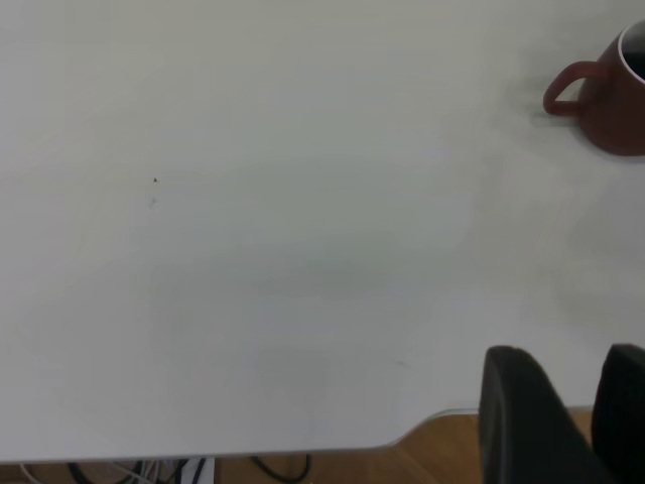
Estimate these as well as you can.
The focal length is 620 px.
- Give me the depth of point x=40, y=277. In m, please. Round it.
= 0.52
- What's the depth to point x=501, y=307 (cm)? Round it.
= 50
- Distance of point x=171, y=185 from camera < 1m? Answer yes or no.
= Yes
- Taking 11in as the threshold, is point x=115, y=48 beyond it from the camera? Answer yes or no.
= Yes
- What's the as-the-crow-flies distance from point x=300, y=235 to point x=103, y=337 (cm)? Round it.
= 18
